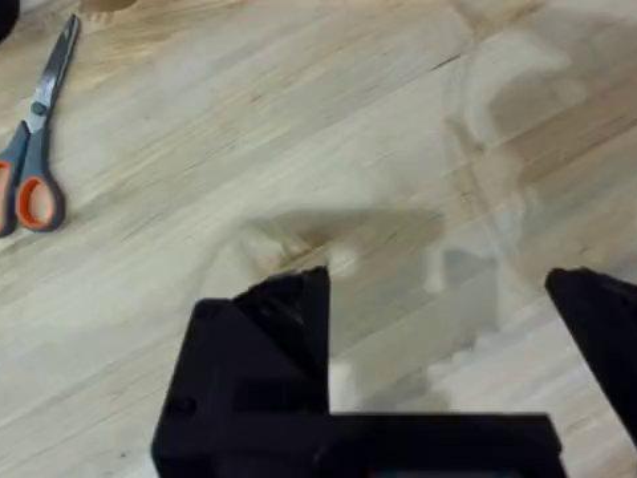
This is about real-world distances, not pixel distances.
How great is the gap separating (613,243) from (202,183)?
1.234 feet

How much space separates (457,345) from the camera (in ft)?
1.409

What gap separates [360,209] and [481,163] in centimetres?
11.7

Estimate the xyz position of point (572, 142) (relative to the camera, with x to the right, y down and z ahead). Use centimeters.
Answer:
(23.2, -8.8, 43.7)

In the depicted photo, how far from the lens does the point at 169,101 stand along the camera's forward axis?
44.5cm

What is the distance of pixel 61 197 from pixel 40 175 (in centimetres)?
2.4

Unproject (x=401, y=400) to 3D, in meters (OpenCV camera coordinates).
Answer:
(0.074, 0.144, 0.428)

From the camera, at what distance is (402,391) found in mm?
428

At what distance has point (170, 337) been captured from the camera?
43.4cm

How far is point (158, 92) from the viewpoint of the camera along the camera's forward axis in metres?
0.446

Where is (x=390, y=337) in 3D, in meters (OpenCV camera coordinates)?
(0.065, 0.089, 0.430)

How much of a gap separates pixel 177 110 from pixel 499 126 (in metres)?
0.294

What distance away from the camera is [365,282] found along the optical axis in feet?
1.422

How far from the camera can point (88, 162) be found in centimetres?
44.4

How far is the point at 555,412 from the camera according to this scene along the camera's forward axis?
1.396ft

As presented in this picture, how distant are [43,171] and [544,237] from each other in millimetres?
452

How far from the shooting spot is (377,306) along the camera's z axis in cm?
43.2

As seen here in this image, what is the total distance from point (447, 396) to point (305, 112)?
28.6cm
